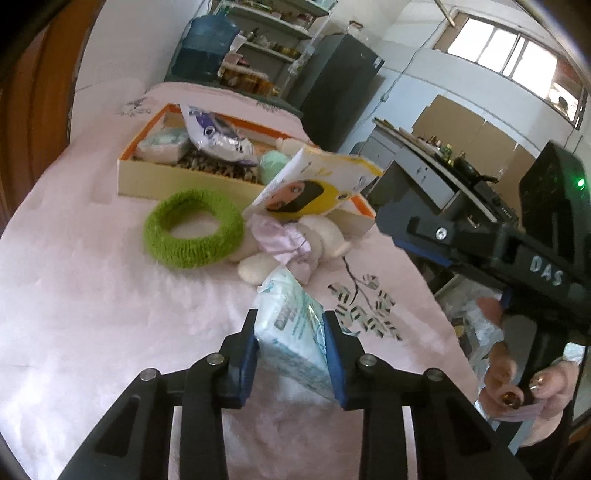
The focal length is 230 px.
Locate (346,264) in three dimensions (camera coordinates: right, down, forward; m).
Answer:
(0.057, 0.008, 0.237)

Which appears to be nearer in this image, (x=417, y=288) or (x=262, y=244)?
(x=262, y=244)

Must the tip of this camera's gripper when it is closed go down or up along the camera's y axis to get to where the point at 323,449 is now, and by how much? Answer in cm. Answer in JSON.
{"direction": "down", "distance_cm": 7.5}

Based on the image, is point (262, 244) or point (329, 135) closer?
point (262, 244)

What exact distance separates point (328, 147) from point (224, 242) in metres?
2.626

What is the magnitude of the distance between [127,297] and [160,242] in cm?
4.0

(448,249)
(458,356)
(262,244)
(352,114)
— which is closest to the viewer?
(448,249)

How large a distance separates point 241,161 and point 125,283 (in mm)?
161

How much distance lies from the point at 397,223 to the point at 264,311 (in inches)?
3.21

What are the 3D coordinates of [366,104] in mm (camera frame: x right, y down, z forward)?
(837, -1740, 2035)

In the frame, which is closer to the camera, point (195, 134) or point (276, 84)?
point (195, 134)

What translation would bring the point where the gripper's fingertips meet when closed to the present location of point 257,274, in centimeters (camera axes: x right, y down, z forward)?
(-2.3, -2.4, 1.9)

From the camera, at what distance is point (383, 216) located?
0.115 meters

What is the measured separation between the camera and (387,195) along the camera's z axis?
4.936 feet

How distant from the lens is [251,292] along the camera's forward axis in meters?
0.153

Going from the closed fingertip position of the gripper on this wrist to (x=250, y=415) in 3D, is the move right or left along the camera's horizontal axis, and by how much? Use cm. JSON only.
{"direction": "left", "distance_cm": 2.2}

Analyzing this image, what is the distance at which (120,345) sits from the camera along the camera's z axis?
0.085m

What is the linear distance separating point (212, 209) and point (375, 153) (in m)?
1.599

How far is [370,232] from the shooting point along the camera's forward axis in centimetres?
32.9

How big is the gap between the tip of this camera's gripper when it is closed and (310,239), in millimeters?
67

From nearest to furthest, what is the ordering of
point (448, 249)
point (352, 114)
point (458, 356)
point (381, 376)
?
point (381, 376) < point (448, 249) < point (458, 356) < point (352, 114)

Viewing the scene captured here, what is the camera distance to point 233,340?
91mm

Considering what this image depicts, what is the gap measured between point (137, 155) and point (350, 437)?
290mm

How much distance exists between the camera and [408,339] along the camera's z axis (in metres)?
0.200

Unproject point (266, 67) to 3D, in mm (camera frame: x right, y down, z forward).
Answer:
(-274, -2004, 1737)

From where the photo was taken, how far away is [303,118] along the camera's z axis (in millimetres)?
1992

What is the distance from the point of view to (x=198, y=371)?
6.8cm
